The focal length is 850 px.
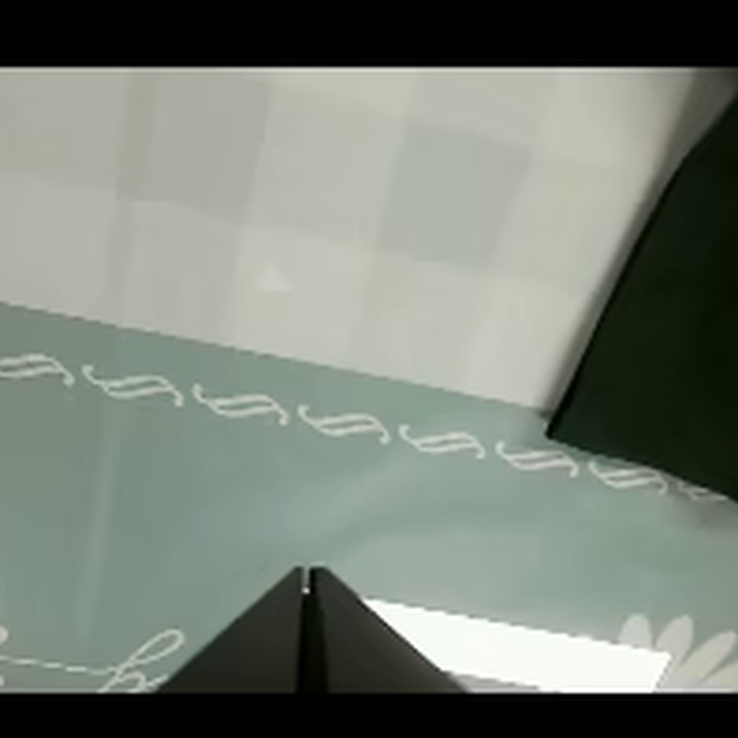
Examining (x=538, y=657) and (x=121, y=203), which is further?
(x=538, y=657)

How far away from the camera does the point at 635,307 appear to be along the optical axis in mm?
304

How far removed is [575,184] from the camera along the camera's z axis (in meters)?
0.288

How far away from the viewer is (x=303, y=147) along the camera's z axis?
267 mm

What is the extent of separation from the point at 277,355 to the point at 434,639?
0.475 feet

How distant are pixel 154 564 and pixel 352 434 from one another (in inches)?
3.59

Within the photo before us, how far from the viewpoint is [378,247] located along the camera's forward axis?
0.930 feet

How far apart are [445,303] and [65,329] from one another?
12.7cm

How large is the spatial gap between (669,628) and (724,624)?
25mm

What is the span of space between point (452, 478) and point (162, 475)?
0.108 m

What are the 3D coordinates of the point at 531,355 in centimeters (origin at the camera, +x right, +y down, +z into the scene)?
(5.7, -0.4, 30.8)

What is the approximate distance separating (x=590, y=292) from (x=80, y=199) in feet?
0.565

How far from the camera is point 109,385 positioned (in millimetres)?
283

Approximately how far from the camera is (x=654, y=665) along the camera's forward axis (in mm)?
378

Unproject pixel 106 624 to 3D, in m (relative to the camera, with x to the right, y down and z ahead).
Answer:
(-0.103, 0.100, 0.322)

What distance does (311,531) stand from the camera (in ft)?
1.056

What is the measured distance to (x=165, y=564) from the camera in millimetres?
317

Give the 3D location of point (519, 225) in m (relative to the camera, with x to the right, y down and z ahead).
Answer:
(0.049, -0.047, 0.289)

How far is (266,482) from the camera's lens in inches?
12.18
